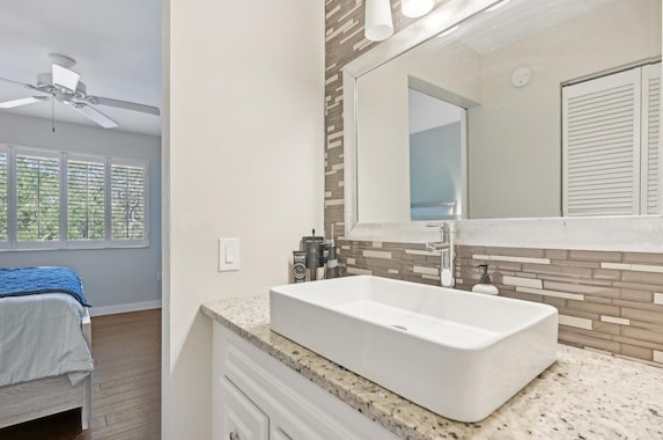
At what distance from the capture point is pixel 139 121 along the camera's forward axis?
4.10m

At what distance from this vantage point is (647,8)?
716mm

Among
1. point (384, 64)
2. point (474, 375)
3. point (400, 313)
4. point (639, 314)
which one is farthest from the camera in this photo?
point (384, 64)

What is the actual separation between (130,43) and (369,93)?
2078 mm

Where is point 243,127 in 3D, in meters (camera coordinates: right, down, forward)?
(-0.34, -0.36, 1.32)

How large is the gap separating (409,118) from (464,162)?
0.31m

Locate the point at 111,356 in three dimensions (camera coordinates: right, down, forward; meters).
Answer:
(-1.94, 1.20, 2.99)

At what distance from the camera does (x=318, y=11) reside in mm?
1574

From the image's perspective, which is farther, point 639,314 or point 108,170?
point 108,170

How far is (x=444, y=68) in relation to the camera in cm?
112

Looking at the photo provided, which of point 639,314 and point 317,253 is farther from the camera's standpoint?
point 317,253

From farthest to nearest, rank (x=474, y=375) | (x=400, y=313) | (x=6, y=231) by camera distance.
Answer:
(x=6, y=231) > (x=400, y=313) > (x=474, y=375)

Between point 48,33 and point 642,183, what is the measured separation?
3.26 m

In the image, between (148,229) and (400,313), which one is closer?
(400,313)

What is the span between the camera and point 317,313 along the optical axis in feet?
2.41

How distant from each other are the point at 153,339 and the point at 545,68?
3827 millimetres

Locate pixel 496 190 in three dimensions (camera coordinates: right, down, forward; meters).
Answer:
(0.48, -0.09, 0.97)

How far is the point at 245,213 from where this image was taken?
4.32ft

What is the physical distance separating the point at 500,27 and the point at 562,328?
829mm

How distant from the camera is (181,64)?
1180 mm

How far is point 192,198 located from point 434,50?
3.19 ft

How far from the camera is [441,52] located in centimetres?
112

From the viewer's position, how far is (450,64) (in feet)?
3.61
